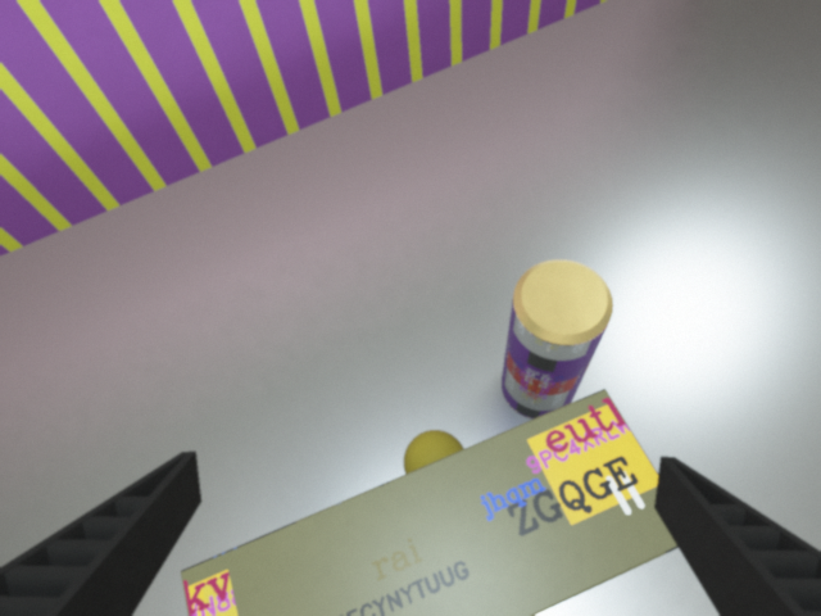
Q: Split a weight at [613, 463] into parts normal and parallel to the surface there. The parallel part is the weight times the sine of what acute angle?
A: 0°
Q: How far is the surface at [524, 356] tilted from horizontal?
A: 90°
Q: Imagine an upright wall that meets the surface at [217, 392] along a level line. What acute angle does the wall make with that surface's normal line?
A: 0°
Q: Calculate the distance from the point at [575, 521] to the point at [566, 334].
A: 9.7 centimetres
